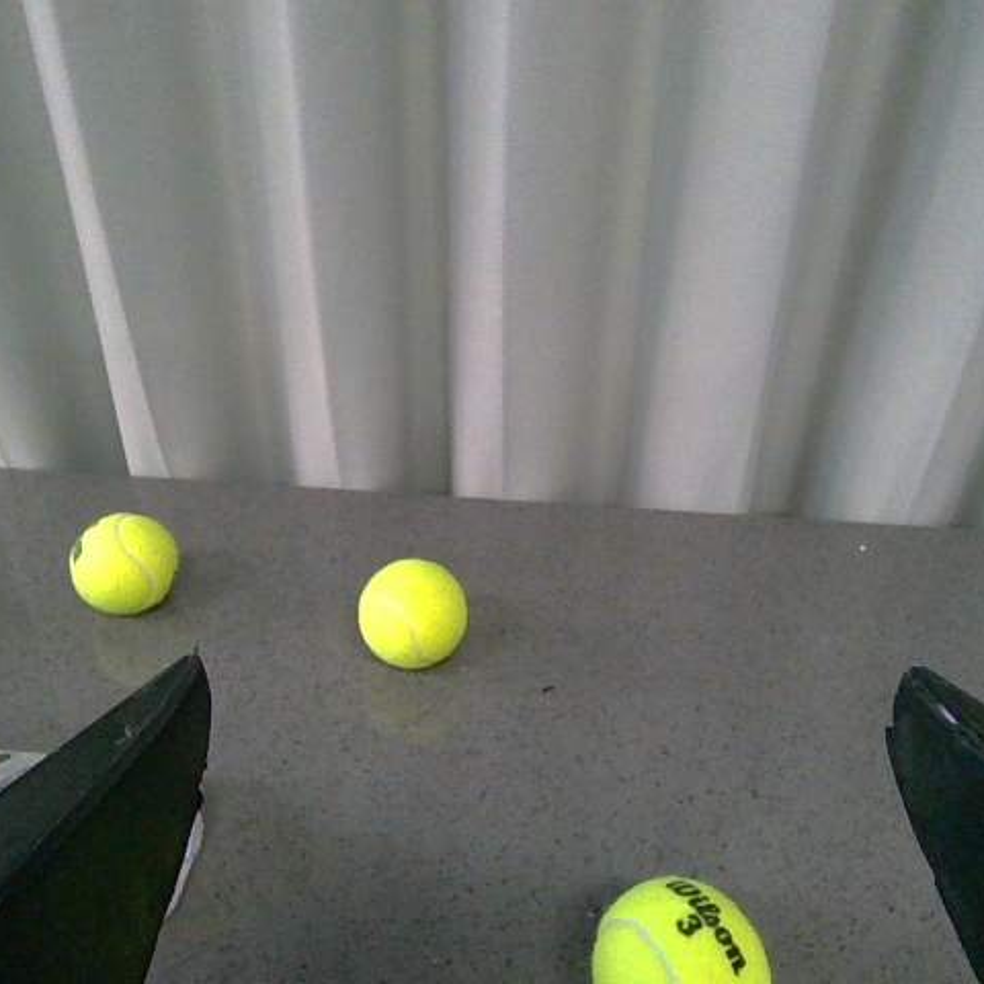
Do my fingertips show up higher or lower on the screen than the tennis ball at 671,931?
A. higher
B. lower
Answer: A. higher
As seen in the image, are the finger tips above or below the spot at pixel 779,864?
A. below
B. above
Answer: B. above
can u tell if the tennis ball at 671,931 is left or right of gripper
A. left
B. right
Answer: B. right
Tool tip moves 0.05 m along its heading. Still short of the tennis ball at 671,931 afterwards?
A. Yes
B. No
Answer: A. Yes
